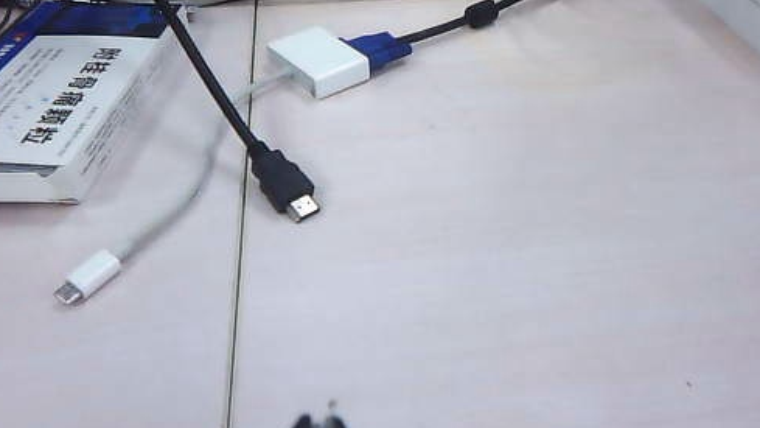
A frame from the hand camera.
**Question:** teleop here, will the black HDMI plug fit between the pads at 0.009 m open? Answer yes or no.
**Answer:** no

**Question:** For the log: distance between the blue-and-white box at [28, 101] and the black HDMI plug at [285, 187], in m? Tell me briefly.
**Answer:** They're about 0.155 m apart.

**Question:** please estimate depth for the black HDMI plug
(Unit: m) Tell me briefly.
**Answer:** About 0.331 m.

